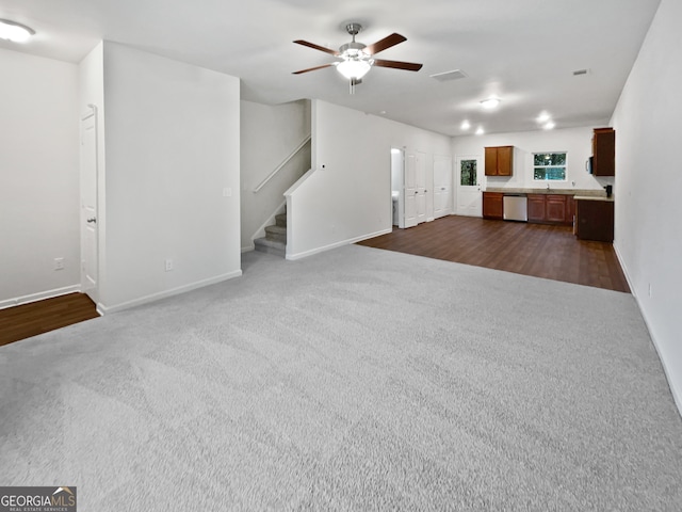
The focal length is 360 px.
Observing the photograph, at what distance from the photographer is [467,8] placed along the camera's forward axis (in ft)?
9.28

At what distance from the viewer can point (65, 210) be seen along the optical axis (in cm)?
413

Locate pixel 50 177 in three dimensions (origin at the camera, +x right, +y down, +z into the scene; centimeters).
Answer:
(-319, -86, 397)

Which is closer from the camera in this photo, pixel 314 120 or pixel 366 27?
pixel 366 27

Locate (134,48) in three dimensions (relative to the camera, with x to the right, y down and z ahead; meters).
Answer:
(-2.04, -2.05, 3.57)

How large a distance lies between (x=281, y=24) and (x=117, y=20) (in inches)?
52.8

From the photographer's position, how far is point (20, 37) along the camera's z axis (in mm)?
3137

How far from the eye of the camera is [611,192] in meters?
8.27

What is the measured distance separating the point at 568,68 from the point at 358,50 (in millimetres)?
2979

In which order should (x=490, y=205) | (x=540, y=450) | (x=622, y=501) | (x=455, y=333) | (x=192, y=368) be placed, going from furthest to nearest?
(x=490, y=205)
(x=455, y=333)
(x=192, y=368)
(x=540, y=450)
(x=622, y=501)

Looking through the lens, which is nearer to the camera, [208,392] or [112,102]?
[208,392]

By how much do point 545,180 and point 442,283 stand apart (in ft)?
25.0

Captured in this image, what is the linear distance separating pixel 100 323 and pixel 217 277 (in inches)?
59.2

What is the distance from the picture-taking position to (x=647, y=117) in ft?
11.1

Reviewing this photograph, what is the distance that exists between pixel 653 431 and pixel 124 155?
457 centimetres

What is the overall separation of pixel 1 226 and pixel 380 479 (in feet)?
14.5

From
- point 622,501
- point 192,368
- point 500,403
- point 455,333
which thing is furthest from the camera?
point 455,333

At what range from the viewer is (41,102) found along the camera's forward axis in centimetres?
381

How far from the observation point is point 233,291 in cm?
428

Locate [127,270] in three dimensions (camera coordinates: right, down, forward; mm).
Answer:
(-2228, 150, 3764)

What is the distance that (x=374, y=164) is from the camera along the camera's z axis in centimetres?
754

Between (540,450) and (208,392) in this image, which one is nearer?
(540,450)

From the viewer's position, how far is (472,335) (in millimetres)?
3043
